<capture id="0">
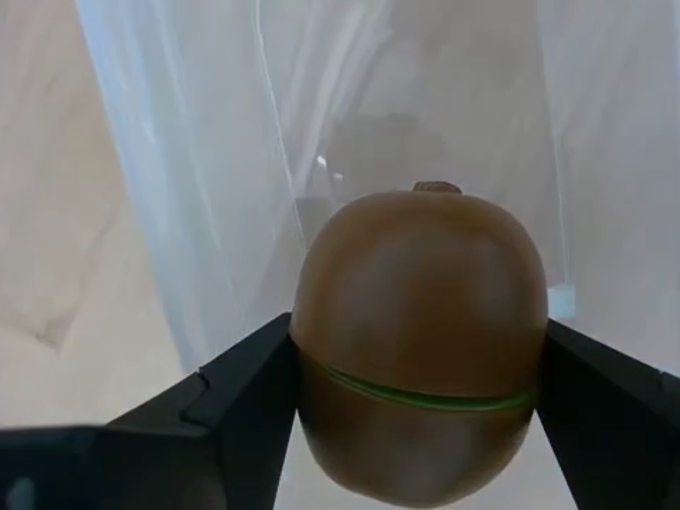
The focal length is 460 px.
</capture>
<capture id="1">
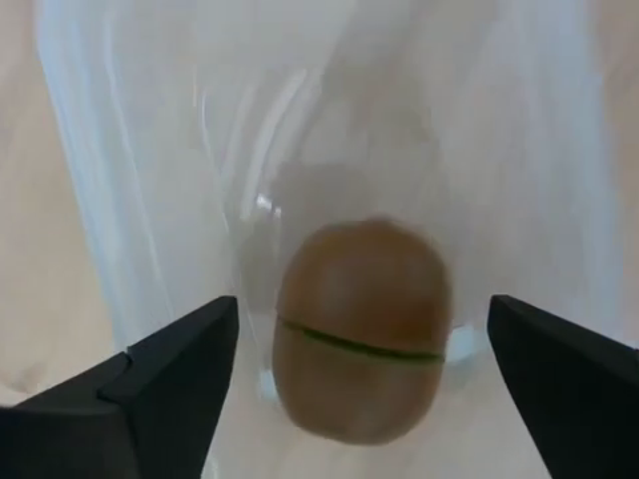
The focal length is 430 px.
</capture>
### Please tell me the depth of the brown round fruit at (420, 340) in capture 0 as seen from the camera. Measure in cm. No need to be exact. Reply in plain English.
8cm.

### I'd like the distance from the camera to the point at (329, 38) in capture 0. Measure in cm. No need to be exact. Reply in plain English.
Depth: 13cm.

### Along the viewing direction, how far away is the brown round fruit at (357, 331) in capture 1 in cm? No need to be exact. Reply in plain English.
I'd say 11cm.

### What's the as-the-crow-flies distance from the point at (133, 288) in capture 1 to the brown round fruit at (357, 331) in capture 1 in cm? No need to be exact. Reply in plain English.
Straight line: 9cm.

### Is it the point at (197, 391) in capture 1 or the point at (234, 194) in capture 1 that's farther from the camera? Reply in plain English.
The point at (234, 194) in capture 1 sits farther back.

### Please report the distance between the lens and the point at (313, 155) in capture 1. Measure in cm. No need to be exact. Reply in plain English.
Roughly 15cm.

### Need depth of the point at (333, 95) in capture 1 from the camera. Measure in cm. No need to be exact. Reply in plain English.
15cm or so.

